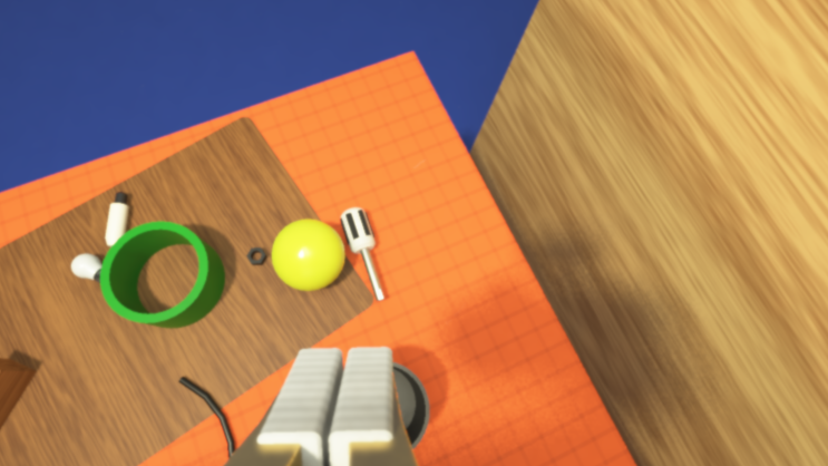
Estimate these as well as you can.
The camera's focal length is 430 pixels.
sideways and up-down end effector shift to the spot at [435, 115] (mm; positive means right and down) = 59, -96
the bulb side relative to gripper (left/right) = left
the ball distance from fingertips (mm) = 290
range to the screwdriver from gripper tips (mm) = 331
the nut ahead of fingertips along the gripper's axis (mm) = 341
gripper tip distance to the roll of tape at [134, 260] (mm) = 396
the bulb offset from the fingertips along pointing direction (mm) = 311
